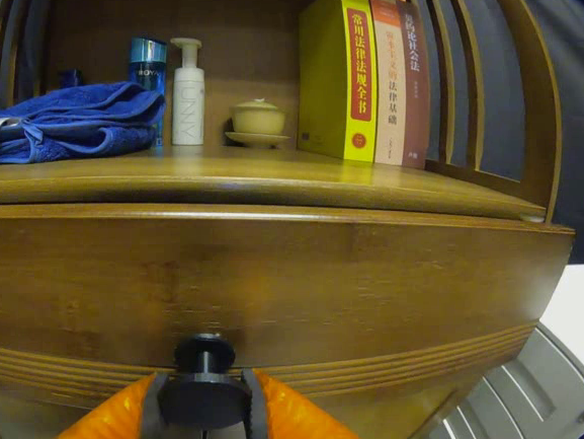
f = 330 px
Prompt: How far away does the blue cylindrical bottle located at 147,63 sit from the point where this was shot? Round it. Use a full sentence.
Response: In camera coordinates, the blue cylindrical bottle located at 147,63 has a depth of 40 cm.

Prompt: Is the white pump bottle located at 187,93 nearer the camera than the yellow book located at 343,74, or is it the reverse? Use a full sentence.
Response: From the camera's viewpoint, the closer of the white pump bottle located at 187,93 and the yellow book located at 343,74 is the yellow book.

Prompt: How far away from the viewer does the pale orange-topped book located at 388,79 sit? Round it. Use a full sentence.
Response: The camera sees the pale orange-topped book located at 388,79 at a depth of 38 cm.

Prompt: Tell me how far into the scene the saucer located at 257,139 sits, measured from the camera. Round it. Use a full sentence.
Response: The distance between the camera and the saucer located at 257,139 comes out to 46 cm.

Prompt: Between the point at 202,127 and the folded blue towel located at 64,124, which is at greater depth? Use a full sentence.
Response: Of the point at 202,127 and the folded blue towel located at 64,124, the more distant from the viewpoint is the point at 202,127.

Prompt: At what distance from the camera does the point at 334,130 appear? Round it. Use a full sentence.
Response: The camera is separated from the point at 334,130 by 41 cm.

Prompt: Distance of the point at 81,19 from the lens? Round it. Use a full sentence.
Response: Relative to the camera, the point at 81,19 sits at a depth of 39 cm.

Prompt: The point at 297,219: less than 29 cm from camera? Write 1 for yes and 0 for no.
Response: 1

